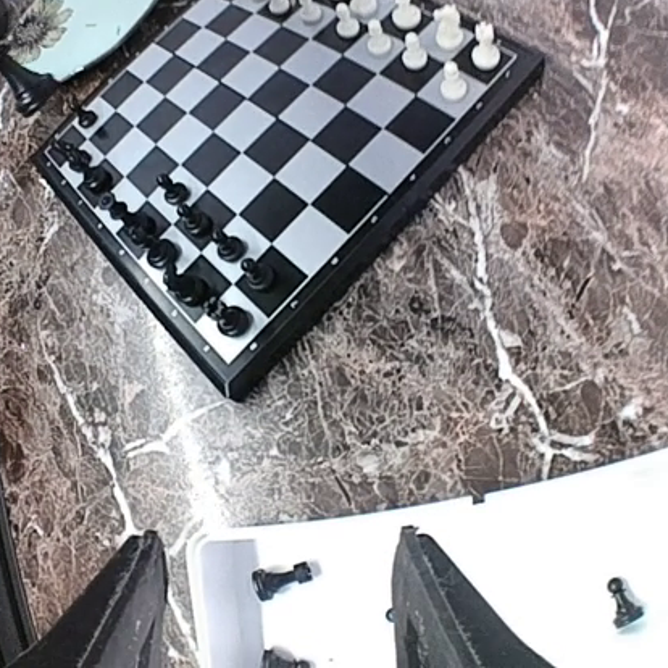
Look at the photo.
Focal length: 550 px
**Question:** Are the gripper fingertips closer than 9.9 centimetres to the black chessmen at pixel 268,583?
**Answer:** no

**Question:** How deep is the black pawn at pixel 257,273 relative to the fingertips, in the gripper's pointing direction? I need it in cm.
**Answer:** 21.1

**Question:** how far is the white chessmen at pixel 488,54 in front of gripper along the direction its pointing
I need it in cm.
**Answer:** 27.4

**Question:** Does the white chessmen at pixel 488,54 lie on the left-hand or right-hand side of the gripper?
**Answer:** right

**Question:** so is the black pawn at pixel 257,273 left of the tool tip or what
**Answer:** yes

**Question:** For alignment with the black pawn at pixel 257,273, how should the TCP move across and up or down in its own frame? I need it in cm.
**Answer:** 1.2 left / 3.8 down

